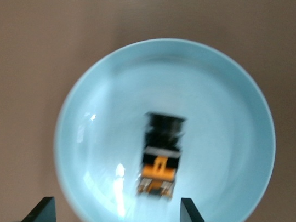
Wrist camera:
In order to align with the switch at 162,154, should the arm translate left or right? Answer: right
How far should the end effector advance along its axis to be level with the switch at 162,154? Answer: About 0.7cm, forward only.
